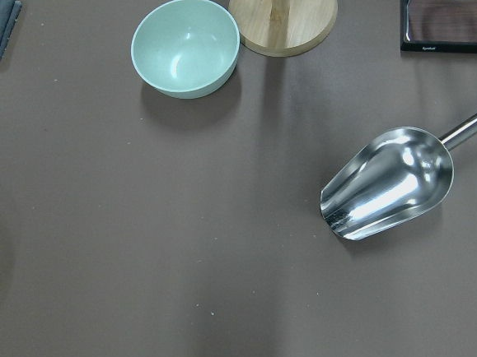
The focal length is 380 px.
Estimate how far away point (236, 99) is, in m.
0.493
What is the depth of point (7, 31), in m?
0.555
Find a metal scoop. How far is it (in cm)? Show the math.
Position in the image: (399, 177)
Edge pixels: (405, 128), (441, 200)
Size in the image = sqrt((441 - 405)^2 + (200 - 128)^2) = 80 px
Physical size ≈ 8.6 cm
Distance = focal length * physical size / size in the image = 380 * 8.6 / 80 = 40.9 cm
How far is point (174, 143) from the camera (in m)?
0.483
